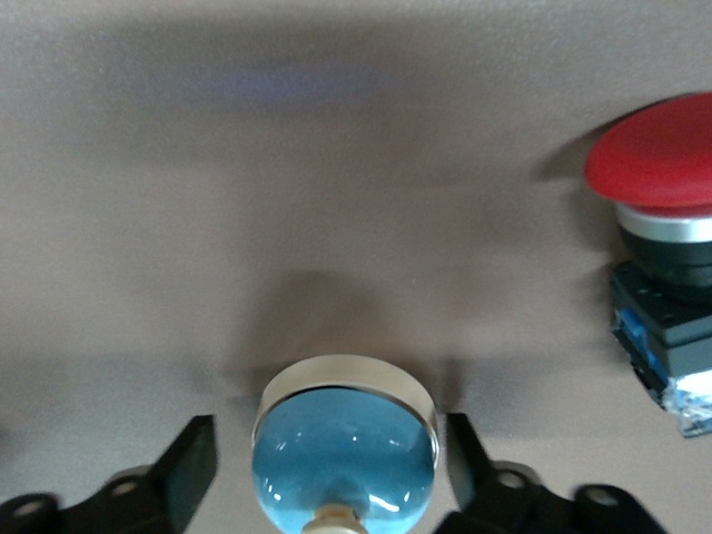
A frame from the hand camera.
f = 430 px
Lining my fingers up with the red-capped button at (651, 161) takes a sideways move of 2.6 in to the right.
